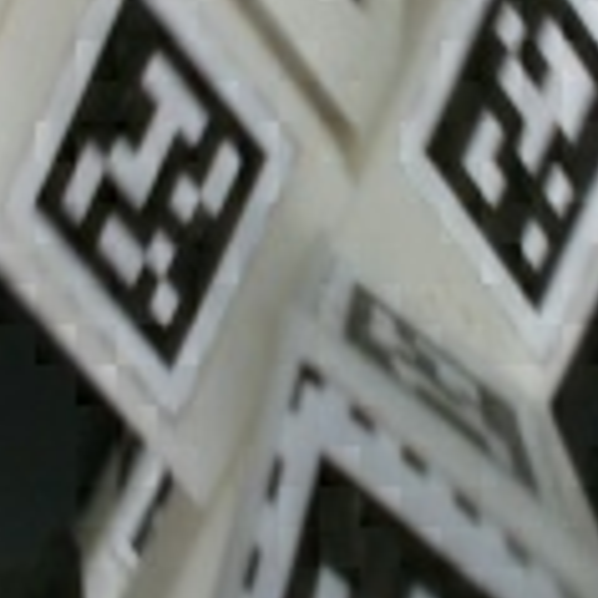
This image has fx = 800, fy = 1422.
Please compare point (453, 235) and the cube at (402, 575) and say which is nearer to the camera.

The cube at (402, 575) is closer.

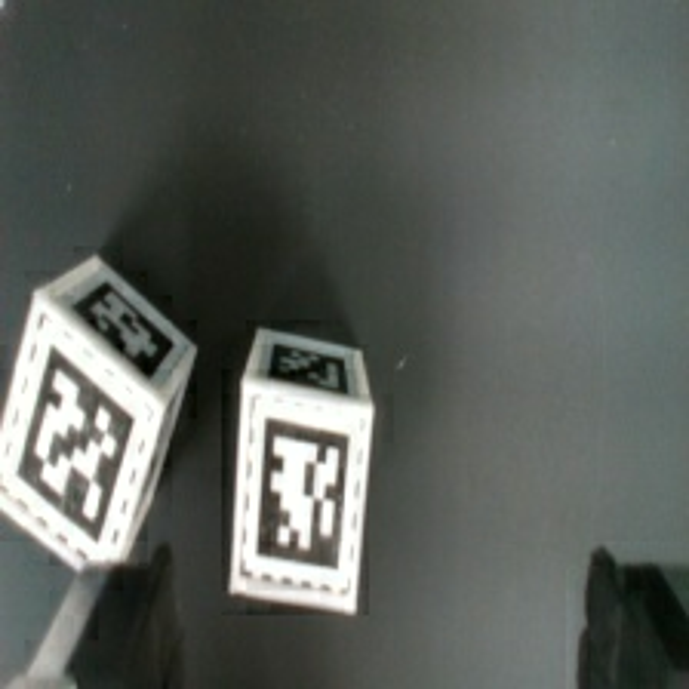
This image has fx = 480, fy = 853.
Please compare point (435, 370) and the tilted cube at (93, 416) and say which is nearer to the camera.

The tilted cube at (93, 416) is closer.

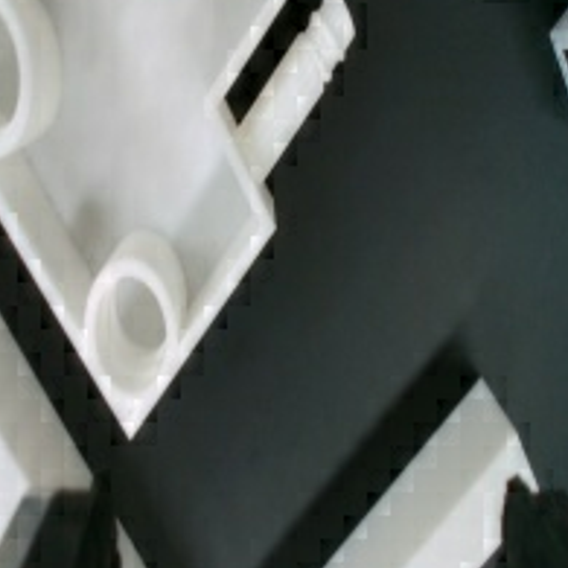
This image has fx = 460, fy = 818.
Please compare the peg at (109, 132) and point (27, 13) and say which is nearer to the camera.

Point (27, 13) is closer.

